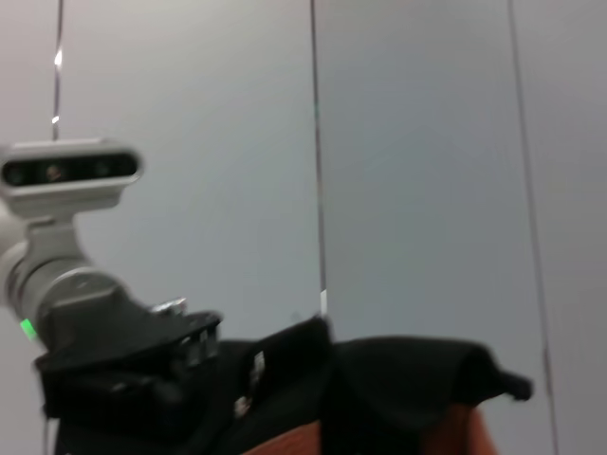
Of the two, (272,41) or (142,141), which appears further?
(272,41)

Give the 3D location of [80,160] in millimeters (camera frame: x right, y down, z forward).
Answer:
(-109, -33, 275)

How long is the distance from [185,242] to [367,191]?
275 millimetres

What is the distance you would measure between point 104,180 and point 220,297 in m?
0.570

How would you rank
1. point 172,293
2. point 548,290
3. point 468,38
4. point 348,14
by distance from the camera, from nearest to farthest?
point 548,290, point 468,38, point 172,293, point 348,14

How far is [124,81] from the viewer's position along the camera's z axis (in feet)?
2.669

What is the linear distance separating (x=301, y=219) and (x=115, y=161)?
63.9 centimetres

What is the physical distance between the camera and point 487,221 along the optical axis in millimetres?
657

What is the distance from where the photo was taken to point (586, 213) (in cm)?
55.7

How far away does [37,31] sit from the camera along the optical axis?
2.513 ft

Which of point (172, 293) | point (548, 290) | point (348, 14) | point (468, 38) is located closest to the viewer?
point (548, 290)

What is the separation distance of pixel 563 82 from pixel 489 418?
36.4cm

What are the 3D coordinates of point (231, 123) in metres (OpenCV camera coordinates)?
(-0.120, -0.162, 0.885)

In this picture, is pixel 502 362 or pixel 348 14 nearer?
pixel 502 362

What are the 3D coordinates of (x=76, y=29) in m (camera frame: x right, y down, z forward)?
(-0.319, -0.272, 0.792)

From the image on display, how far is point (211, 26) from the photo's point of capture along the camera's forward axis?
89.7 centimetres

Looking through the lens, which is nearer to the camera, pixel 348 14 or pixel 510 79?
pixel 510 79

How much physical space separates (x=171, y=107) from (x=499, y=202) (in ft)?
1.579

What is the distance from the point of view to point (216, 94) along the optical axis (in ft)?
2.888

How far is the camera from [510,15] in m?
0.656

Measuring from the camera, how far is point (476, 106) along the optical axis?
2.249 feet

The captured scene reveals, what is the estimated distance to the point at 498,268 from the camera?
0.638 meters

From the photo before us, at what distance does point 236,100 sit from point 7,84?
315 millimetres
